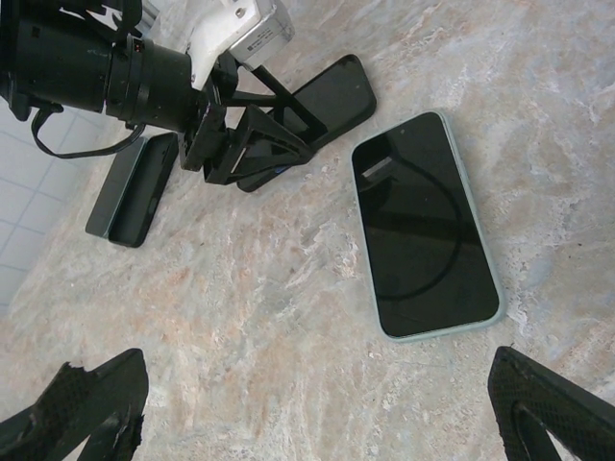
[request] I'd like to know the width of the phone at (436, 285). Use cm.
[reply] ~7.0 cm
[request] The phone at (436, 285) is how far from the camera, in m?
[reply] ~0.218 m
